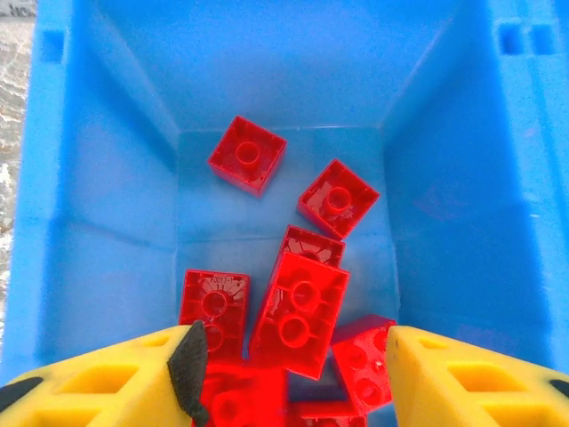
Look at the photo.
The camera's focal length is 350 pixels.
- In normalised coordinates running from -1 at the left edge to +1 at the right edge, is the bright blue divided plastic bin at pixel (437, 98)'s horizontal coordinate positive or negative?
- positive
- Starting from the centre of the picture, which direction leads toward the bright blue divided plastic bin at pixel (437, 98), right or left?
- right
